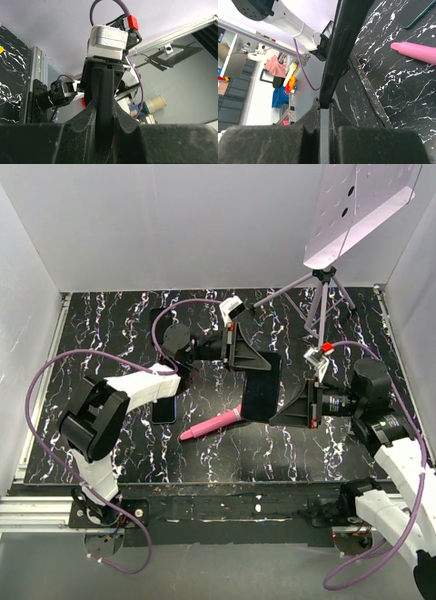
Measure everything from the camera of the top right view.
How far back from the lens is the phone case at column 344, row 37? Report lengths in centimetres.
7.7 centimetres

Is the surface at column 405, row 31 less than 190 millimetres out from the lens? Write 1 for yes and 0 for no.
0

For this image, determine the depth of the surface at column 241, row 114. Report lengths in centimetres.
225.8 centimetres

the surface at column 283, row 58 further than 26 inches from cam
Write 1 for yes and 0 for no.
1

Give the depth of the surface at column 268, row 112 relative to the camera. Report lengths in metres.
2.493 metres

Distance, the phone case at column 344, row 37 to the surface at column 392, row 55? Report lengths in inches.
14.3 inches

